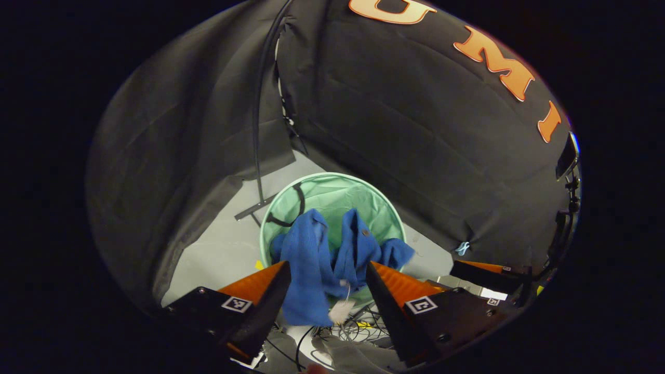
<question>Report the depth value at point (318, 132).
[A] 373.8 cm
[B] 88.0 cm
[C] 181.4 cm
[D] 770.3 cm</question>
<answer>B</answer>
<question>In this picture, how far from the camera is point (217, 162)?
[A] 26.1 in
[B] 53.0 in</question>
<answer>A</answer>
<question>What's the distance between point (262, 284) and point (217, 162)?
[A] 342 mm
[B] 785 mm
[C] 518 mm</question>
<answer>B</answer>
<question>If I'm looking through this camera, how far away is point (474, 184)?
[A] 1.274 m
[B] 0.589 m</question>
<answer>B</answer>
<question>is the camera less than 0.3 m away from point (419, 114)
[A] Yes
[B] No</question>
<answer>B</answer>
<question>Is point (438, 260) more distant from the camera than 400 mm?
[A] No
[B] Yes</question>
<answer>B</answer>
